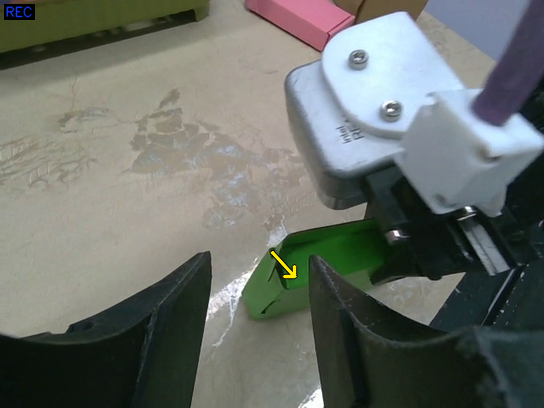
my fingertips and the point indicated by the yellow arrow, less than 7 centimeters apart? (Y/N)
Y.
